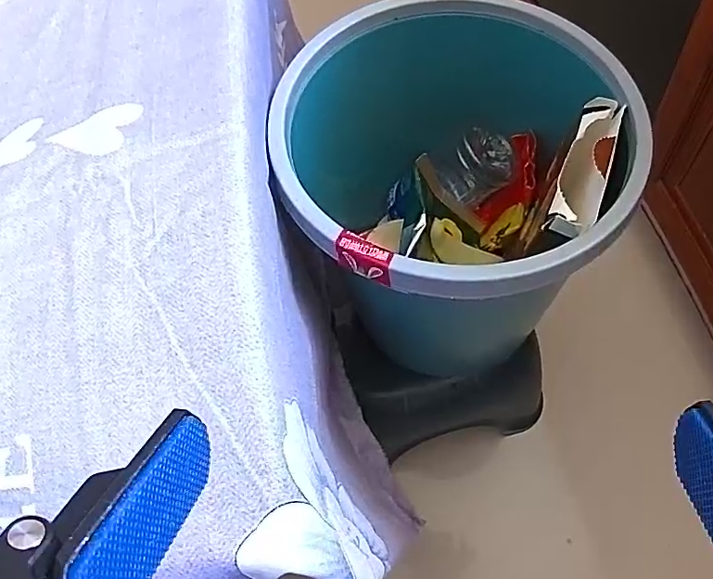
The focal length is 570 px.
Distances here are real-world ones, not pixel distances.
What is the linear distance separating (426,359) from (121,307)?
304 mm

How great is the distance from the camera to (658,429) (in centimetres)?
62.7

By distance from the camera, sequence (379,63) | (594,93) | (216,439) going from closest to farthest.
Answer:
(216,439)
(594,93)
(379,63)

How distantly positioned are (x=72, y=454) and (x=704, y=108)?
61.0 centimetres

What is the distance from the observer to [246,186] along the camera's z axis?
253 mm

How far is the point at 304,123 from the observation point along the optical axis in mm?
373

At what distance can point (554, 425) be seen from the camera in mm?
653

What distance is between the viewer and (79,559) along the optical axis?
0.229 feet

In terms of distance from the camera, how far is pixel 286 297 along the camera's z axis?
26.4 cm

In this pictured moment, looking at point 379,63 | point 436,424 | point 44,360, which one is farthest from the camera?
point 436,424

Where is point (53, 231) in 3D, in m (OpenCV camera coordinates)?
(-0.152, -0.026, 0.255)

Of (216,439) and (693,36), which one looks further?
(693,36)

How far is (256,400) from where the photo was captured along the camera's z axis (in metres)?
0.208

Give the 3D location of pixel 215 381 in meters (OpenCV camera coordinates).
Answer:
(-0.055, 0.035, 0.213)

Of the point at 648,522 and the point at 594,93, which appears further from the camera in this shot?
the point at 648,522

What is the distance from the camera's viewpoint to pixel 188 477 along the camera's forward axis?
10.9 cm

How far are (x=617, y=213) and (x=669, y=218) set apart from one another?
0.434m

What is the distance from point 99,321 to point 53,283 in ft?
0.124

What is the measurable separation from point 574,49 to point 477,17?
7.6 cm

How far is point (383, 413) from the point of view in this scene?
54.6 cm

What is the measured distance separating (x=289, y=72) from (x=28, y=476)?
278 millimetres

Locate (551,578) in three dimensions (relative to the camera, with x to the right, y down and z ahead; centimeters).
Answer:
(21.5, 34.5, 58.0)
